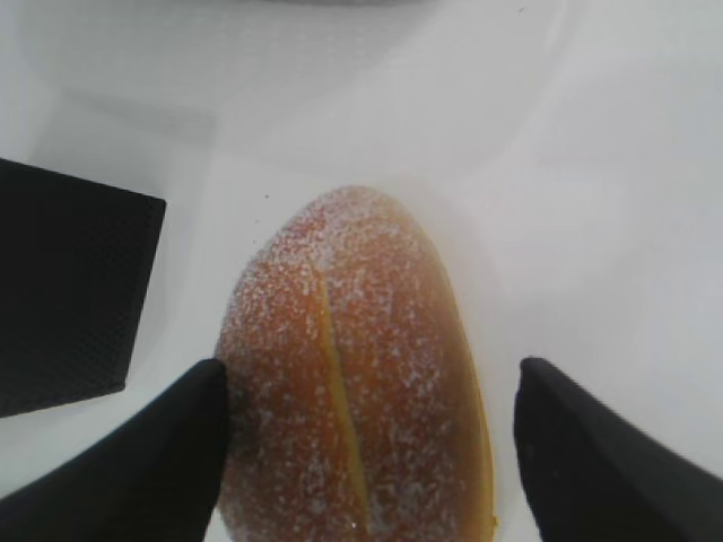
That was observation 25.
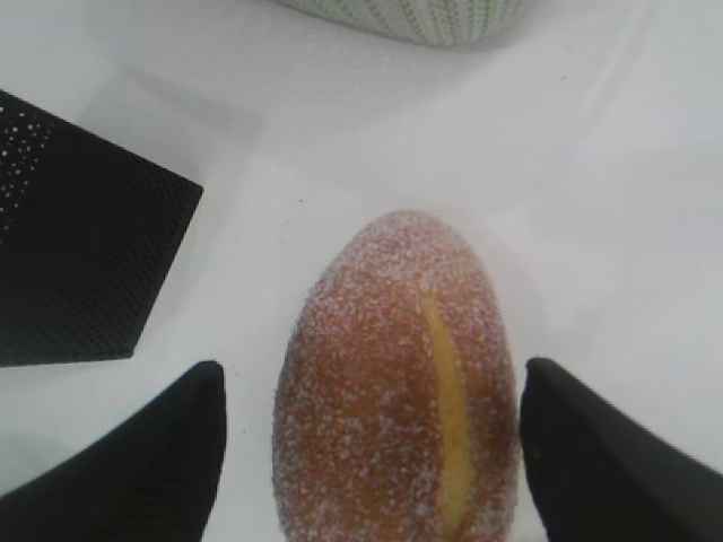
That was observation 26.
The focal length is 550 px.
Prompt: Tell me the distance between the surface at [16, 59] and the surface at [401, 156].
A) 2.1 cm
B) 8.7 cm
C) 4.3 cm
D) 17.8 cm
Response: D)

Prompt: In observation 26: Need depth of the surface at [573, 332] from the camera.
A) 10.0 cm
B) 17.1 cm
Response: B)

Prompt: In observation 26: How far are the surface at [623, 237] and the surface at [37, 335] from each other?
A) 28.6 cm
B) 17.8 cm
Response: B)

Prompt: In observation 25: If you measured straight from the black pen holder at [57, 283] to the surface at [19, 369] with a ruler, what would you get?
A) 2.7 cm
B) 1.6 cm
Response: A)

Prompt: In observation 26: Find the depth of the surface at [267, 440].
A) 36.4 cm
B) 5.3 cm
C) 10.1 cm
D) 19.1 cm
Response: D)

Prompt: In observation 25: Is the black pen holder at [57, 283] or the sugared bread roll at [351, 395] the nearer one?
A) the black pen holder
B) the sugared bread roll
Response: B)

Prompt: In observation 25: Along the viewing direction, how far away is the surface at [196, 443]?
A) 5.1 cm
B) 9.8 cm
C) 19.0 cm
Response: B)

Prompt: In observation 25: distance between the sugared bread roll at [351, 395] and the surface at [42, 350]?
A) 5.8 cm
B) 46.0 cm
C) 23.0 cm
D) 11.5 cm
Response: D)

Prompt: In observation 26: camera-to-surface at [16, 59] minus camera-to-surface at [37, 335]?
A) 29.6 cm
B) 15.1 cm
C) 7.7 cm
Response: C)

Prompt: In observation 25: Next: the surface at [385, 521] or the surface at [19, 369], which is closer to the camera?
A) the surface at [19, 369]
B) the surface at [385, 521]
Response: B)

